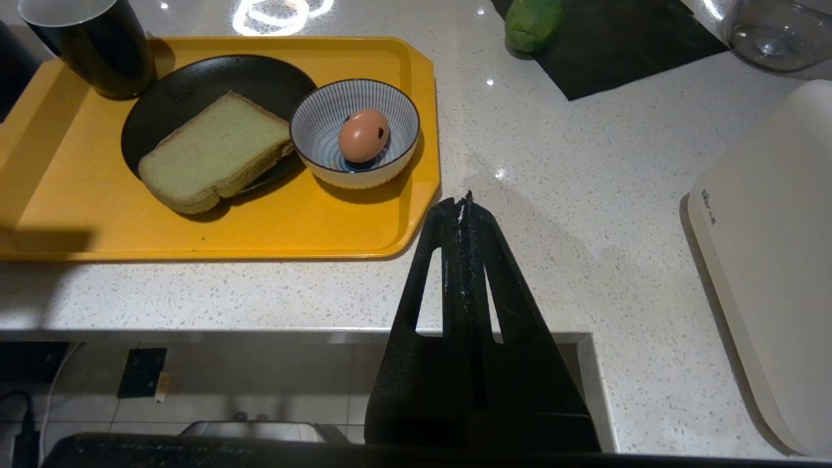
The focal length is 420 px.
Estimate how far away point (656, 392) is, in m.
0.315
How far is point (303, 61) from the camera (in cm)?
49.1
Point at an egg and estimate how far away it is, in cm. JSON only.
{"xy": [365, 130], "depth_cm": 38.0}
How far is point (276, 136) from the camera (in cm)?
40.0
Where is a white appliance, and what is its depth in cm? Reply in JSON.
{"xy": [761, 195], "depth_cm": 31.2}
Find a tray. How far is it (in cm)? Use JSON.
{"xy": [82, 213], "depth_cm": 39.2}
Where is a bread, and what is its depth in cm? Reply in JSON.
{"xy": [229, 143], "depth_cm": 40.0}
